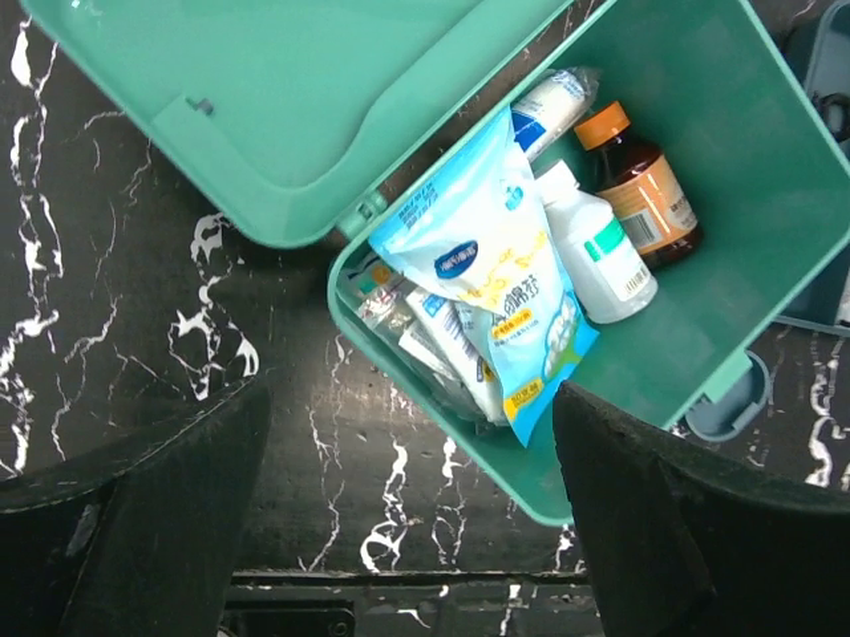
With axes x forward, y left, z up, give the vector in centimeters that goes from the camera to the blue-white pouch. Answer: (24.0, -2.6, 3.8)
